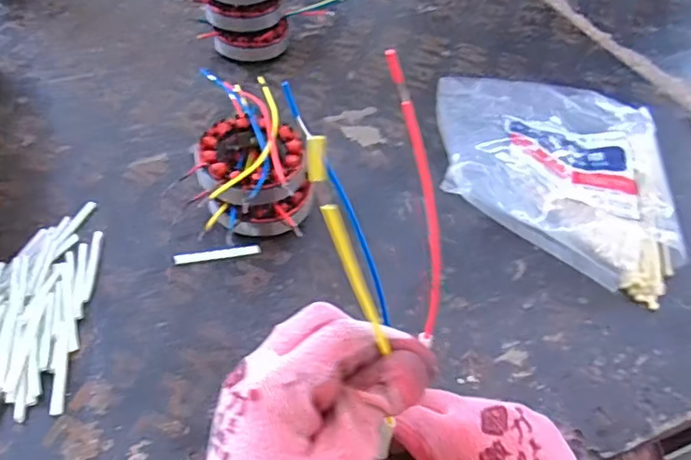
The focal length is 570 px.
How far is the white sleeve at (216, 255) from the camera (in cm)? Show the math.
Edges: (173, 261), (260, 249)
True size ≈ 7.1 cm
Apparent size = sqrt((260 - 173)^2 + (261 - 249)^2) = 88 px
Distance = focal length * true size / apparent size = 570 * 7.1 / 88 = 46.0 cm
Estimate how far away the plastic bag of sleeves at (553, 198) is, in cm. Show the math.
Edges: (436, 94), (686, 246)
True size ≈ 25.8 cm
Apparent size = sqrt((686 - 436)^2 + (246 - 94)^2) = 293 px
Distance = focal length * true size / apparent size = 570 * 25.8 / 293 = 50.2 cm
